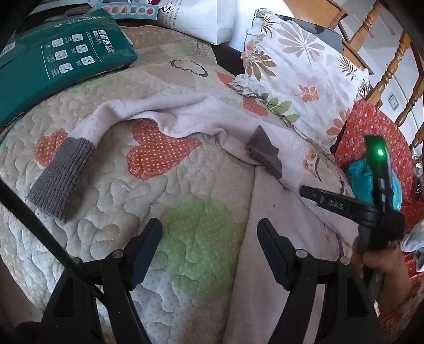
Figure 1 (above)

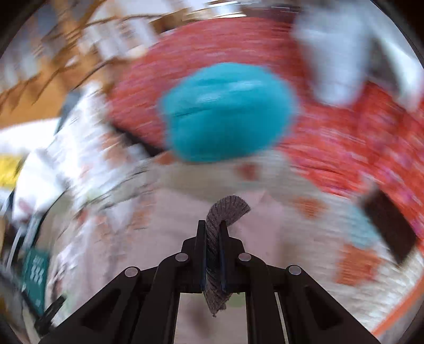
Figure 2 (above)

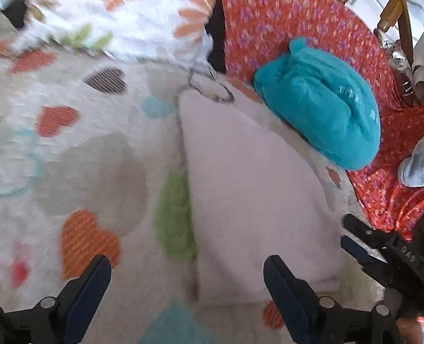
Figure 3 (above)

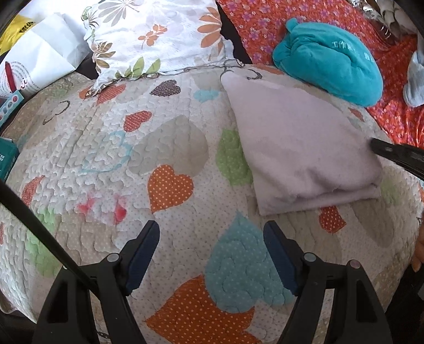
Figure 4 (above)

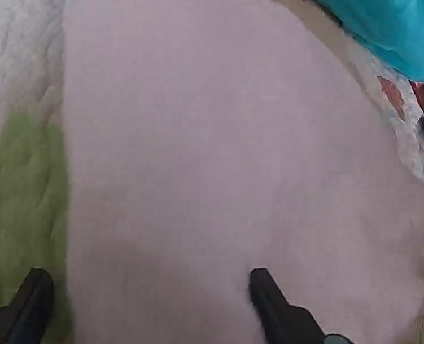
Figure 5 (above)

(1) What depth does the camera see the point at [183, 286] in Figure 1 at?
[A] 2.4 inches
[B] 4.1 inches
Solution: B
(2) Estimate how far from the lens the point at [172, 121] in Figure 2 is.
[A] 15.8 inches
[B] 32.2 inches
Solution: A
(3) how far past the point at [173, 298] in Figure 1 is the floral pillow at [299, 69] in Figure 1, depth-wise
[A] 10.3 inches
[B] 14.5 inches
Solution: A
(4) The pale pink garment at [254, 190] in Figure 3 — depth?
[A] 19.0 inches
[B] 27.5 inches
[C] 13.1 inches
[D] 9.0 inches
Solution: D
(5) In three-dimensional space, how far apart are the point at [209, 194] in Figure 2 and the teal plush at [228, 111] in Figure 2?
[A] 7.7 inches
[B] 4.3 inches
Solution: A
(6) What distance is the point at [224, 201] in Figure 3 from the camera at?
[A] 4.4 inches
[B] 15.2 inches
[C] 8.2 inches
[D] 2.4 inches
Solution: C
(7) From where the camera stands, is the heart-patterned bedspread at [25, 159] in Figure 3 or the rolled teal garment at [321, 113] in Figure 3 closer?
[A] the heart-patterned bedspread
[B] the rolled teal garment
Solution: A
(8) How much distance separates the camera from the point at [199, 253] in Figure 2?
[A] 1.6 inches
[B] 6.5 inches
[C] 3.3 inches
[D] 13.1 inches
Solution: C
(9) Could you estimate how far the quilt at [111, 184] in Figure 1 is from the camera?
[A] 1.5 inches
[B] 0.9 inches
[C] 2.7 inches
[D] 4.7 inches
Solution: D
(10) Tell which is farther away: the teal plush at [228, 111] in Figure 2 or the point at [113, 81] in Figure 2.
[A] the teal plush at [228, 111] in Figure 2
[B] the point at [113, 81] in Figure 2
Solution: B
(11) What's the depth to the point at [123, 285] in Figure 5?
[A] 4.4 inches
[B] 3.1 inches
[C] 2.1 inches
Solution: A
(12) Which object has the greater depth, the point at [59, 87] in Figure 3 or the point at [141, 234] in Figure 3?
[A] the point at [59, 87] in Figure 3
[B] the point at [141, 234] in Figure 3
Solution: A
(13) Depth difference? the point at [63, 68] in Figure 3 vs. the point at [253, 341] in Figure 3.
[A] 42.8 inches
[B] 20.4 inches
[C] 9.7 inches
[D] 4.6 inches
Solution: D
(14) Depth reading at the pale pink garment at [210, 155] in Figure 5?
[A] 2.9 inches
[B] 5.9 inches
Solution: B
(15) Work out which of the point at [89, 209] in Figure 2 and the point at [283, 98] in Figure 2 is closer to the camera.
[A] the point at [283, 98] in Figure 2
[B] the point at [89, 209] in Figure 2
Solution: A
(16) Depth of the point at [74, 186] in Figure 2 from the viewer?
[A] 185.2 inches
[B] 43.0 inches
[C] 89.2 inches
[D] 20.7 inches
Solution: D
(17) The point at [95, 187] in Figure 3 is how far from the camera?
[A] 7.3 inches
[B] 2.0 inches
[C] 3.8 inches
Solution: A
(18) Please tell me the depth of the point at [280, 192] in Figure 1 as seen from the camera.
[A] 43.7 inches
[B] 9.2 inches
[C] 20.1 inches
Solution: B
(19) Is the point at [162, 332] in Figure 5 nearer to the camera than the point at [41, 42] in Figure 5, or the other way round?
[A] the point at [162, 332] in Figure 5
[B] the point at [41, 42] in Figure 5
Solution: A
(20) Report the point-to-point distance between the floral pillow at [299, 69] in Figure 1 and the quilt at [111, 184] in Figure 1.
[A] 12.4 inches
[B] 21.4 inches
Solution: B
